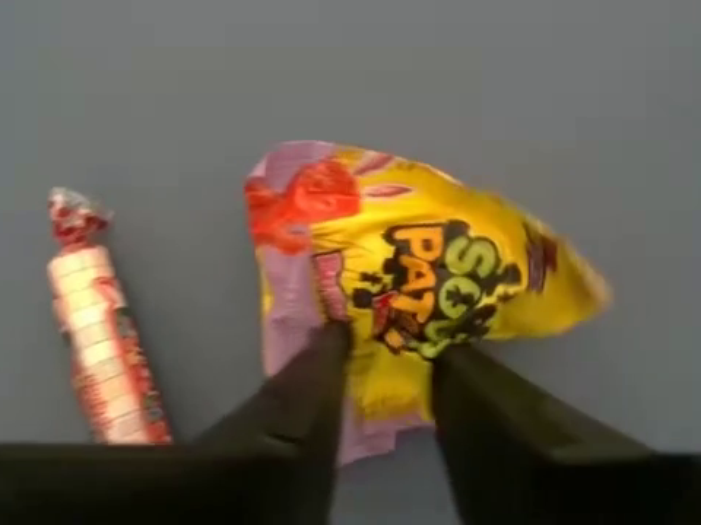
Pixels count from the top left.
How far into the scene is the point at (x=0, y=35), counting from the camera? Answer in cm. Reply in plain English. That's 10.7 centimetres.
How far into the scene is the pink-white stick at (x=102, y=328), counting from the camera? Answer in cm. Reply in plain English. That's 9.4 centimetres.
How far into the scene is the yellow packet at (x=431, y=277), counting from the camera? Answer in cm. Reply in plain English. That's 8.5 centimetres.
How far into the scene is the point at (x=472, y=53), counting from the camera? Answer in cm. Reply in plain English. That's 11.1 centimetres.
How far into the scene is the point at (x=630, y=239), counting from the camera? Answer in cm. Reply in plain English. That's 10.9 centimetres.
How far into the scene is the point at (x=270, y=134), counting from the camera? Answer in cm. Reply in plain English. That's 10.8 centimetres.
